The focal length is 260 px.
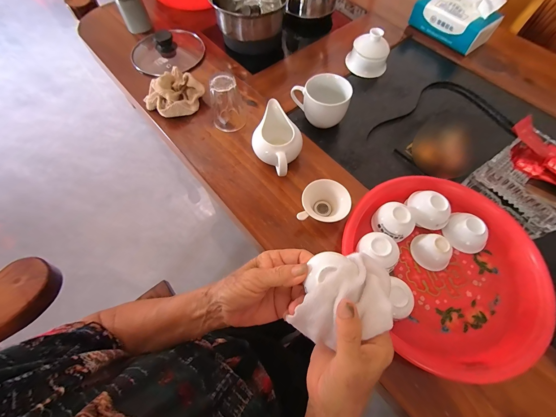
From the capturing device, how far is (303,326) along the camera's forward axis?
0.793 feet

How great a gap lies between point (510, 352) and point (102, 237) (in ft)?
4.371

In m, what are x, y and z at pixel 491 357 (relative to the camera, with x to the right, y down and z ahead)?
(0.244, 0.170, 0.291)

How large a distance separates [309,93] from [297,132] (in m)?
0.082

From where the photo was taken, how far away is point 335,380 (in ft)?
0.693

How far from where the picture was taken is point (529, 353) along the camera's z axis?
0.932ft

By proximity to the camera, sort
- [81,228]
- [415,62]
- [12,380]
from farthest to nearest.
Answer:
[81,228] → [415,62] → [12,380]

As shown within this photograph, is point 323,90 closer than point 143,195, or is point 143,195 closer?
point 323,90

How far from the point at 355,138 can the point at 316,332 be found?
34.4 centimetres

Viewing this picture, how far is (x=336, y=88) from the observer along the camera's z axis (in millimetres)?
416

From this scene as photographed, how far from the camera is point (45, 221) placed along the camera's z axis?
1.178m

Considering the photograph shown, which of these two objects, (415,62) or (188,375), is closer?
(188,375)

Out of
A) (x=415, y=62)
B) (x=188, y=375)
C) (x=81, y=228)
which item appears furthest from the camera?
(x=81, y=228)

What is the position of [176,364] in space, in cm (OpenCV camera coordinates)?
(-11.2, 17.3, 28.3)

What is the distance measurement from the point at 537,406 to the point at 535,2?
1545 mm

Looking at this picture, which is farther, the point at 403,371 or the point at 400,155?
the point at 400,155

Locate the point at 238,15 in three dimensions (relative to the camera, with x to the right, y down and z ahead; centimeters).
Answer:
(-7.7, -37.6, 49.7)

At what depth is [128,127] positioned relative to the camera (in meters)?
1.366

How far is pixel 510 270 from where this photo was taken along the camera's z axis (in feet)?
1.126

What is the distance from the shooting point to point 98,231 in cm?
113.8

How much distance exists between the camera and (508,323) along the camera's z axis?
1.024 feet

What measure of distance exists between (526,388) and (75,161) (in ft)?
5.771

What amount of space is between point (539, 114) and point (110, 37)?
945 millimetres
